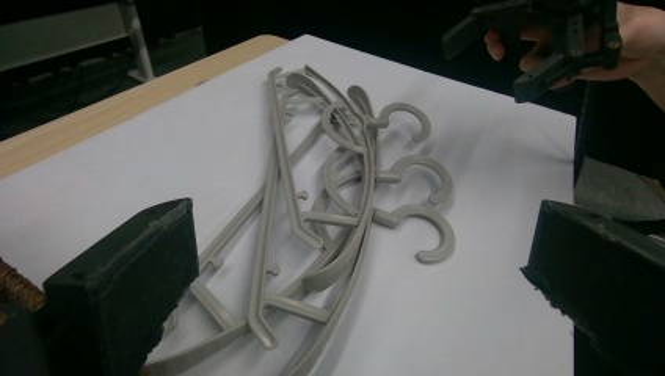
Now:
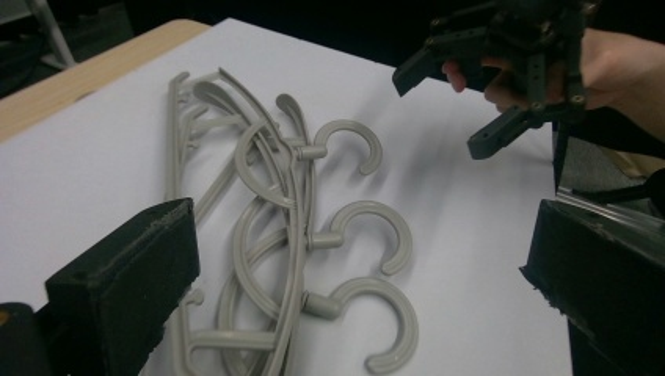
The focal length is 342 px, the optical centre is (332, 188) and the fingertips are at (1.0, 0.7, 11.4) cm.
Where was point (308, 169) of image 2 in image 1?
[373, 136]
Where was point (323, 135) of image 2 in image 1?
[386, 112]
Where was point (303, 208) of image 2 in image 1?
[373, 156]
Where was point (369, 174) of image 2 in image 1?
[421, 142]
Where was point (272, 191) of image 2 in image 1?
[349, 143]
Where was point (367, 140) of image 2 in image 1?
[419, 118]
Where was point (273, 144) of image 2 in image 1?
[348, 117]
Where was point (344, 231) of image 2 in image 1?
[402, 173]
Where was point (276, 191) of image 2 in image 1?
[353, 144]
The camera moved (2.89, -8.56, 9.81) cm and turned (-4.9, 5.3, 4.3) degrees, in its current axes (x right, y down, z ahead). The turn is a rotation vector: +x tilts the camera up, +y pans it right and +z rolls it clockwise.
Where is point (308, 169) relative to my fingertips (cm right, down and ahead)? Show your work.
In image 1: (373, 136)
Lens distortion: small
With the camera's turn undone = (373, 136) rotated by (4.9, -5.3, -4.3) degrees = (336, 104)
Parallax in y = 104 - 169 = -65 px
Pixels from centre = 104 - 188 = -84 px
Depth = (focal length * move down - pixels from centre * move ahead) / parallax = (342 * (-8.56) - (-84) * 9.81) / (-65) = (-2927.52 - (-824.04)) / (-65) = -2103.48 / (-65) = 32.4 cm
Right of the camera = (x - centre x) * depth / focal length = (308 - 332) * 32.4 / 342 = -2.3 cm
Down from the camera = (y - centre y) * depth / focal length = (169 - 188) * 32.4 / 342 = -1.8 cm
Offset = (right, down, depth) - fingertips = (-2.3, -1.8, 32.4) - (1.0, 0.7, 11.4) = (-3.3, -2.5, 21.0) cm
Between the fingers? no
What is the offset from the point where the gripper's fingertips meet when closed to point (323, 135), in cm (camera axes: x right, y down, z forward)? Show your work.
In image 1: (386, 112)
Lens distortion: small
With the camera's turn undone = (386, 112) rotated by (4.9, -5.3, -4.3) degrees = (348, 79)
Parallax in y = 79 - 135 = -56 px
Pixels from centre = 79 - 188 = -109 px
Depth = (focal length * move down - pixels from centre * move ahead) / parallax = (342 * (-8.56) - (-109) * 9.81) / (-56) = (-2927.52 - (-1069.29)) / (-56) = -1858.23 / (-56) = 33.2 cm
Right of the camera = (x - centre x) * depth / focal length = (323 - 332) * 33.2 / 342 = -0.9 cm
Down from the camera = (y - centre y) * depth / focal length = (135 - 188) * 33.2 / 342 = -5.1 cm
Offset = (right, down, depth) - fingertips = (-0.9, -5.1, 33.2) - (1.0, 0.7, 11.4) = (-1.9, -5.8, 21.8) cm
Between the fingers? no
